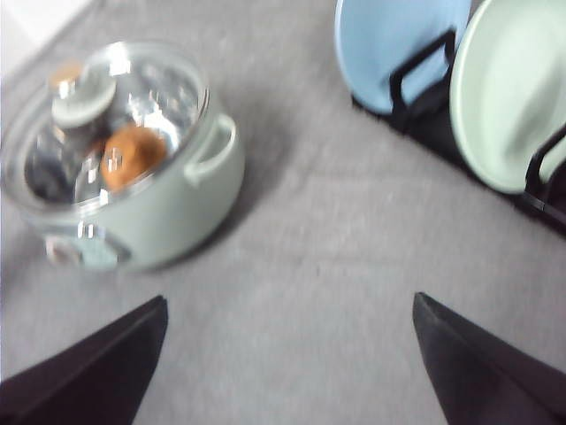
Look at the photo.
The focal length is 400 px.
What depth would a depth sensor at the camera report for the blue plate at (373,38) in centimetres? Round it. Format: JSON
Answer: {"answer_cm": 47}
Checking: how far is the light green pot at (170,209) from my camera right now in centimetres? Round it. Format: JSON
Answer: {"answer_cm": 40}
